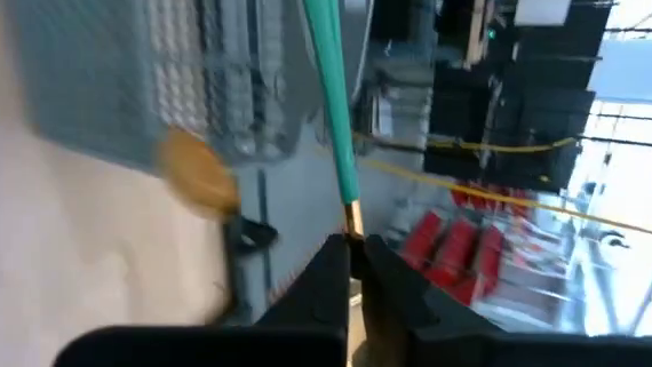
**Question:** Can you tell how far the spot at (x=494, y=48) is from the camera?
**Answer:** I'd say 2.37 m.

**Question:** Which is nearer to us in this shot, the spot at (x=565, y=150) or the spot at (x=526, y=273)?
**Answer:** Closer: the spot at (x=565, y=150)

**Question:** Pick the farther one: the spot at (x=33, y=136) or the spot at (x=460, y=111).
**Answer:** The spot at (x=460, y=111).

**Question:** Compare the depth of the spot at (x=556, y=20) and the spot at (x=492, y=138). Which is farther?
**Answer:** Probably the spot at (x=492, y=138).

**Question:** I need the actual distance from the spot at (x=556, y=20) to the spot at (x=494, y=48), not the on-screen one.
**Answer:** Estimated: 0.40 m.

